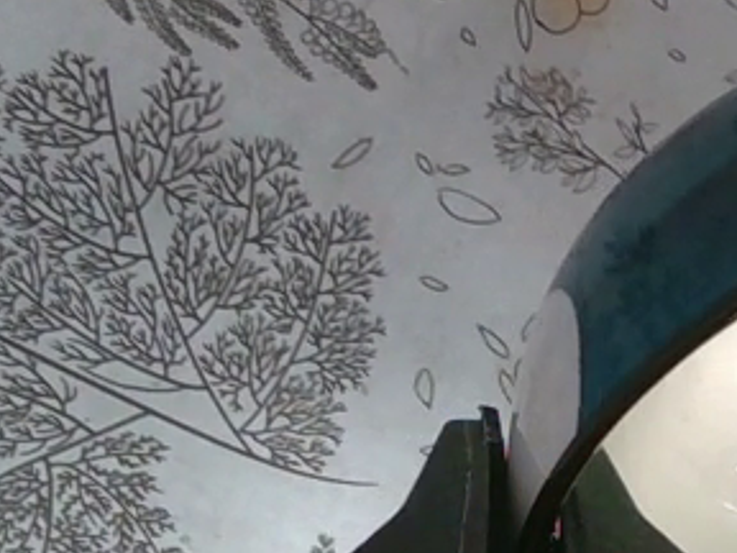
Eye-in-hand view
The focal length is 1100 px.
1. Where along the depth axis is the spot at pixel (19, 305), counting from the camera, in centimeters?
18.2 cm
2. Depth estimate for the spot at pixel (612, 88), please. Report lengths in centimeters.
18.3 cm
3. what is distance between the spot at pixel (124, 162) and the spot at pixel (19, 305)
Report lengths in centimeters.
2.8 cm
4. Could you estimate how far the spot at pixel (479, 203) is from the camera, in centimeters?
18.5 cm
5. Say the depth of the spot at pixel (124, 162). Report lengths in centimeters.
17.8 cm
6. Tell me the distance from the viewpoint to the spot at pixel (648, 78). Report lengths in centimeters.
18.3 cm
